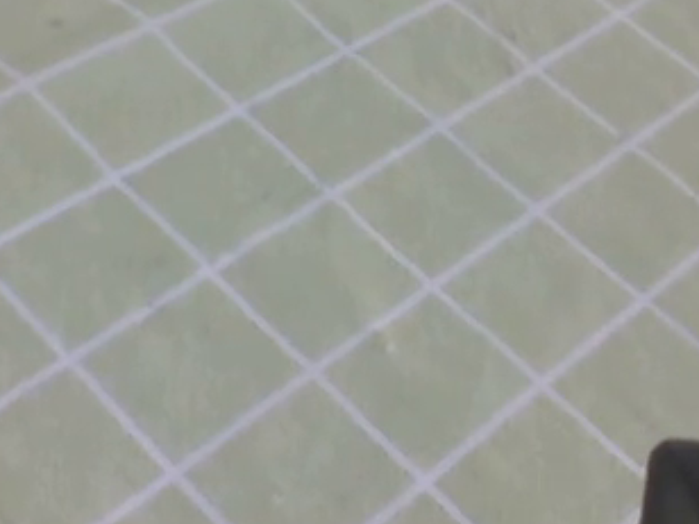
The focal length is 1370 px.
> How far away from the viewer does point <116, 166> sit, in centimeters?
37.5 centimeters
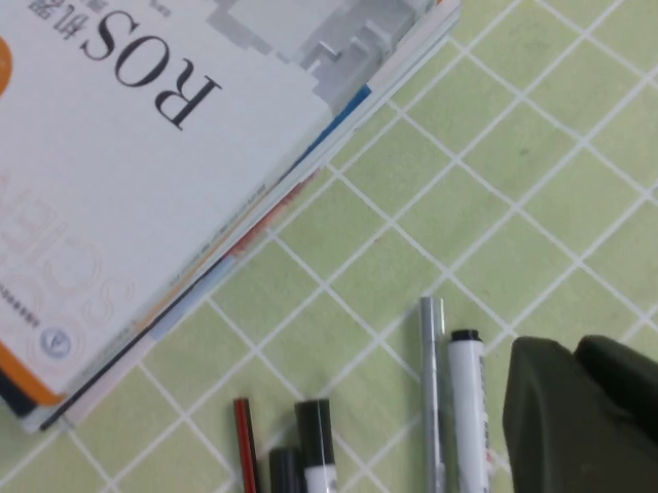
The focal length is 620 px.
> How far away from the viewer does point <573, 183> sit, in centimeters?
31.2 centimeters
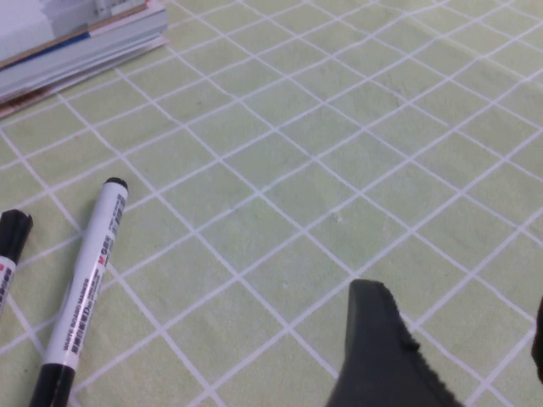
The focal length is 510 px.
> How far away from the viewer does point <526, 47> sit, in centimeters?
42.9 centimeters
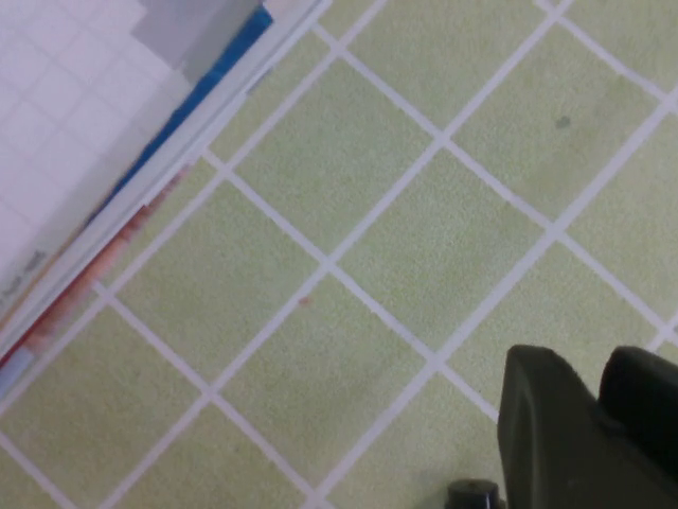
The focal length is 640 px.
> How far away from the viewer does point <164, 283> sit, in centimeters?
17.9 centimeters
